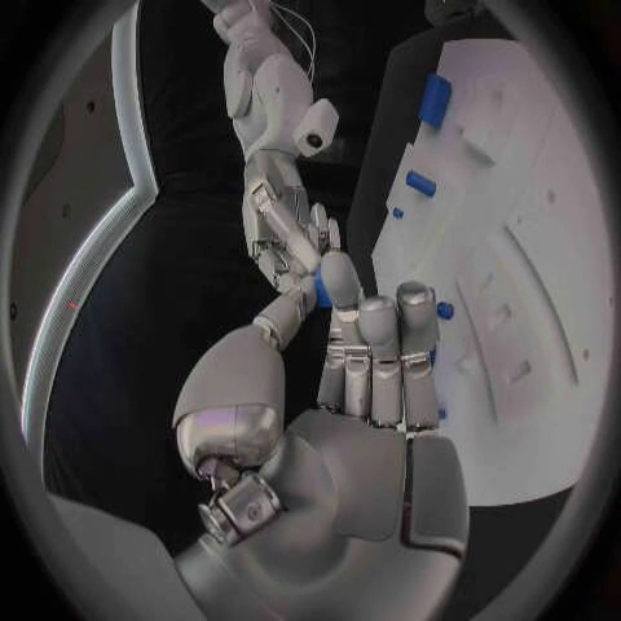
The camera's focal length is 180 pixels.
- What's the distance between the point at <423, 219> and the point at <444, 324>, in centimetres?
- 11.0 centimetres.
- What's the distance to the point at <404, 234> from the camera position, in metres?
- 0.241 metres.
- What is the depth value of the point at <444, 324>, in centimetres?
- 15.8 centimetres.
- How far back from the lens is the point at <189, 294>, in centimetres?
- 75.6 centimetres.
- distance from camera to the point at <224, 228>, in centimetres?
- 100.5 centimetres.
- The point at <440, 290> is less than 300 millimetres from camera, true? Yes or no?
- Yes.
